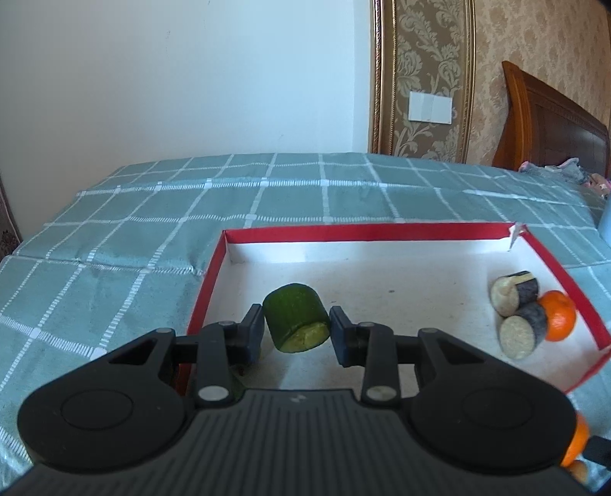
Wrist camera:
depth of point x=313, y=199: 37.8 centimeters
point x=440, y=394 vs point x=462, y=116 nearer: Point x=440, y=394
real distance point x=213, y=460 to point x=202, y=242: 26.8 centimeters
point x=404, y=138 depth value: 76.3 centimeters
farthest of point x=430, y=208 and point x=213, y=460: Point x=430, y=208
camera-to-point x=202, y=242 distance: 28.7 centimeters
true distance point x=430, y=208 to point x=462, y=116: 66.0 centimeters
